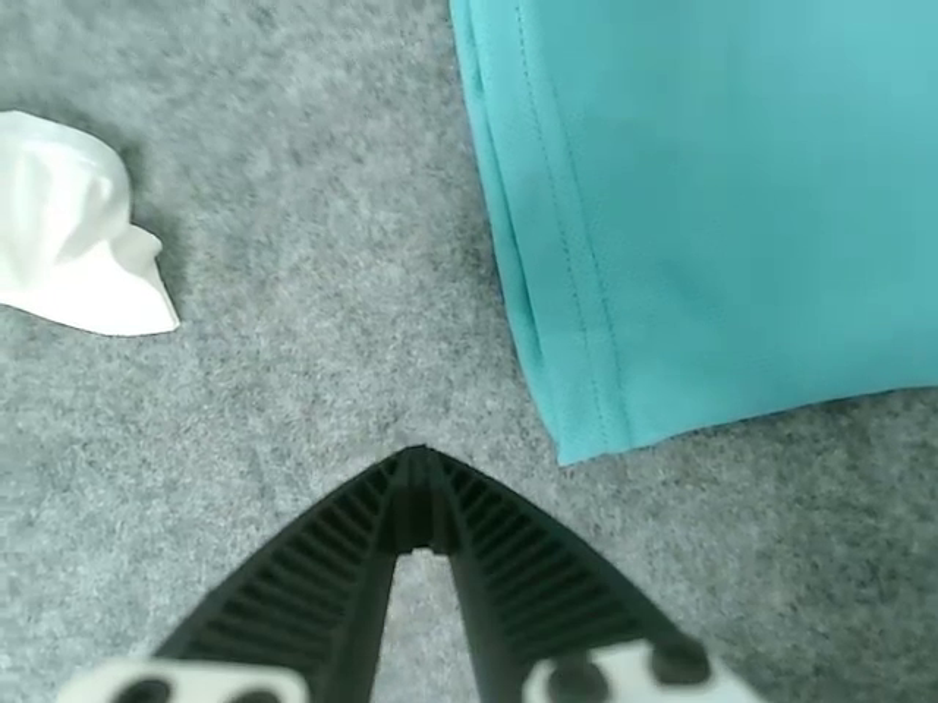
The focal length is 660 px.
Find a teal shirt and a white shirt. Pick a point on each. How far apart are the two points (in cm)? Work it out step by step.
Teal shirt: pixel (705, 220), depth ≈ 17.0 cm
White shirt: pixel (74, 236), depth ≈ 16.8 cm
Gap across the image ≈ 16.1 cm
Depth gap = 17.0 − 16.8 = 0.2 cm
Distance = √(gap across the image² + depth gap²) = √(16.1² + 0.2²) = 16.1 cm
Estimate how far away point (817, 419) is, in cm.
17.7
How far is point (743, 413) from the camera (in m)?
0.18
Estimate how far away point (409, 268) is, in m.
0.18
